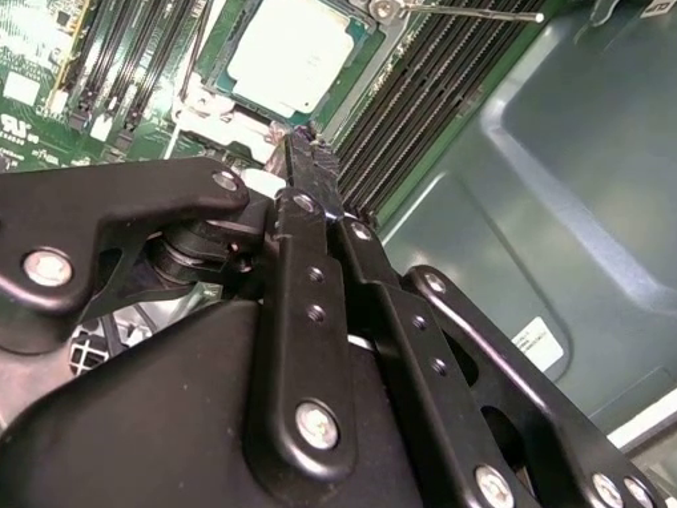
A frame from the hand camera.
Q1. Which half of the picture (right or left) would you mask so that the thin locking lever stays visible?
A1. left

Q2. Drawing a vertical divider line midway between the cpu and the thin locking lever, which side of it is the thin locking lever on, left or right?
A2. right

